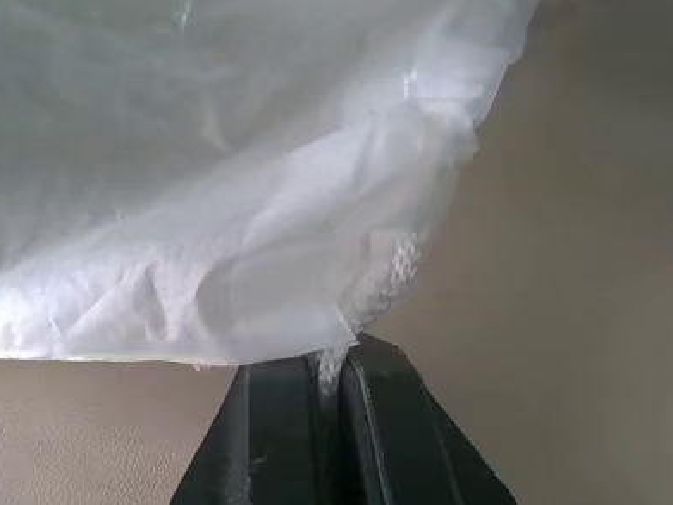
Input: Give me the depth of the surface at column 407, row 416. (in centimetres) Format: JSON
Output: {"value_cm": 6.9}
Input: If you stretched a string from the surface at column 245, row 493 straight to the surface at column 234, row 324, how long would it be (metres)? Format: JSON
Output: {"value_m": 0.024}
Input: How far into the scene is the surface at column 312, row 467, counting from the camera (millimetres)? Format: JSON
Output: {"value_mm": 63}
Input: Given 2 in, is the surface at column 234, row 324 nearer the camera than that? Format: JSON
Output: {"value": false}
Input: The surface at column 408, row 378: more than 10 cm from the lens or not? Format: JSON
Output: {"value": false}
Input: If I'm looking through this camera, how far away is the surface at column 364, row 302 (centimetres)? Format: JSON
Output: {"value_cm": 7.9}
